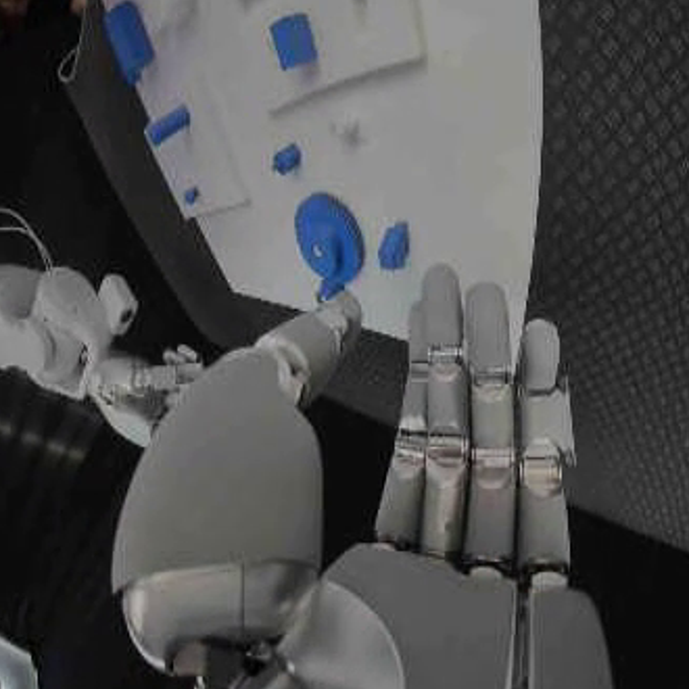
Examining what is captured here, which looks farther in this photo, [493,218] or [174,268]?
[174,268]

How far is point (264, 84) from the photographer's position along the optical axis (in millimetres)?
162

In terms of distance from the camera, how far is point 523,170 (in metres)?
0.11

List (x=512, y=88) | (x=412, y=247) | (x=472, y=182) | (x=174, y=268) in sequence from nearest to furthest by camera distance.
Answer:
(x=512, y=88) → (x=472, y=182) → (x=412, y=247) → (x=174, y=268)

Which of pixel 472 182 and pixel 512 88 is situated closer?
pixel 512 88

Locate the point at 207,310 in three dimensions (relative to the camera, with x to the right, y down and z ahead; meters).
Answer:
(-0.302, -0.066, 0.592)

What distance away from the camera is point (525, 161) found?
0.11m

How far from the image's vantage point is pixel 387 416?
368 millimetres

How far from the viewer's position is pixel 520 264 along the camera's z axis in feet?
0.45

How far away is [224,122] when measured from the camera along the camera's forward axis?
0.21 metres

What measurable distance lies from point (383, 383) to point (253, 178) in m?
0.22

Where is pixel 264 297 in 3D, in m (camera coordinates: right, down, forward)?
(-0.106, -0.051, 0.368)

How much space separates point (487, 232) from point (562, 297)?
0.05m

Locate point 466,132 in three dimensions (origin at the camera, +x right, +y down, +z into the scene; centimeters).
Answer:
(5.7, -8.4, 11.7)

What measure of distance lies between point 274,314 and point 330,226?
216mm

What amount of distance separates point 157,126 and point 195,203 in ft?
0.36

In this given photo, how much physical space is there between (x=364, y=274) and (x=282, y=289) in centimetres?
13.4

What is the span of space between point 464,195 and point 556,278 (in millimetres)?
64

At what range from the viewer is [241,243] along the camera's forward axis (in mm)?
317

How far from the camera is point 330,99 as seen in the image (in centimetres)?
14.7

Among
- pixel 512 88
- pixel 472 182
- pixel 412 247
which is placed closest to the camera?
pixel 512 88

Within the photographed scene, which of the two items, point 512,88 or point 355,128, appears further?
point 355,128

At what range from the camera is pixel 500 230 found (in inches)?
5.32
